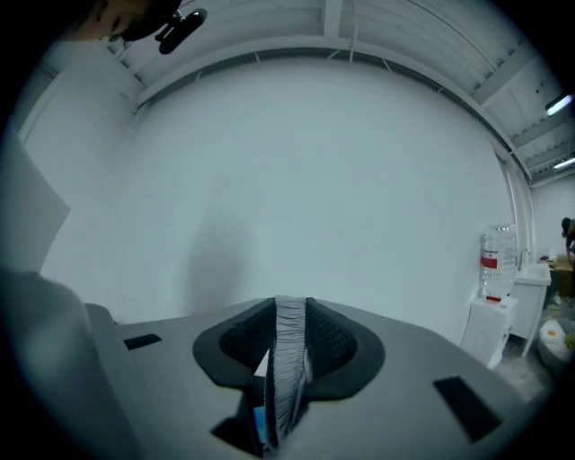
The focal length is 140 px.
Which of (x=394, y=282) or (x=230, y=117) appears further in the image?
(x=230, y=117)

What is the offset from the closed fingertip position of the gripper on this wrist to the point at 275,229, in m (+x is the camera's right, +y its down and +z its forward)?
(-0.045, -0.057, 0.434)

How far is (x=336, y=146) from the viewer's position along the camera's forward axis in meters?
0.57

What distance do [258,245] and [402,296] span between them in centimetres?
68.4

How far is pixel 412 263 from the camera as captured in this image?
0.49 meters

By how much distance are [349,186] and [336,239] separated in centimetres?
24.0

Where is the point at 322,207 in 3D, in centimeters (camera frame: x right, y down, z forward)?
(13.9, -9.6, 54.4)

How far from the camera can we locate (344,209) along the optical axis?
537mm

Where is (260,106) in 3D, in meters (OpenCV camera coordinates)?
(-0.168, -0.741, 0.635)

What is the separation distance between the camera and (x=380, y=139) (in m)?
0.57

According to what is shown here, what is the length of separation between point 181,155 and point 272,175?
596 mm

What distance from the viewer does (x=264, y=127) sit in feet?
2.00

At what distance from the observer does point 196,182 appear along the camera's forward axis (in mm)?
587

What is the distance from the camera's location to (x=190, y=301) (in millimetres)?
524

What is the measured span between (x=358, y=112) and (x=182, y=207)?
43.44 inches

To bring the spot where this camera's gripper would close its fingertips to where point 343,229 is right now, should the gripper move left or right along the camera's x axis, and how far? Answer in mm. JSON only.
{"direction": "right", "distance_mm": 232}

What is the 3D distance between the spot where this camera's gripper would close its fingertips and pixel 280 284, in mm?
436

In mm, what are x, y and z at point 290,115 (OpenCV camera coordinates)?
(13, -631, 613)

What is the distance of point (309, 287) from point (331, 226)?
10.00 inches

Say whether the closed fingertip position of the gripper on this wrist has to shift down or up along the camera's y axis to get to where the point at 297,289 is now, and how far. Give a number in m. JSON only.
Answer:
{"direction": "down", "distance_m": 0.179}

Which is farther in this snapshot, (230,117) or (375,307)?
(230,117)

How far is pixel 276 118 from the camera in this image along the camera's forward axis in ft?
2.02

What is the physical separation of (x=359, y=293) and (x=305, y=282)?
236 mm

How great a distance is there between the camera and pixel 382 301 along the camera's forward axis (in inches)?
18.92
